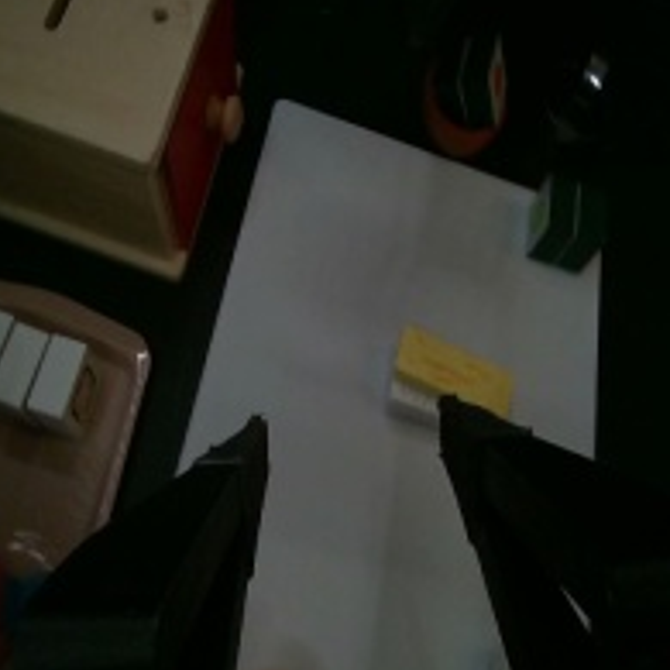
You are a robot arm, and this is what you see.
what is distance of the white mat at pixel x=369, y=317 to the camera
Around 365 millimeters.
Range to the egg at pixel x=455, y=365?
Roughly 334 millimeters.
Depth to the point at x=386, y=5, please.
About 437 millimeters from the camera.
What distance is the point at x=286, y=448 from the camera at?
It's 337 millimeters away.
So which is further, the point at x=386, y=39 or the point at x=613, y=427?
That's the point at x=386, y=39.
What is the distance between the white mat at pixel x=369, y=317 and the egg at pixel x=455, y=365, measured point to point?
They're about 64 millimeters apart.
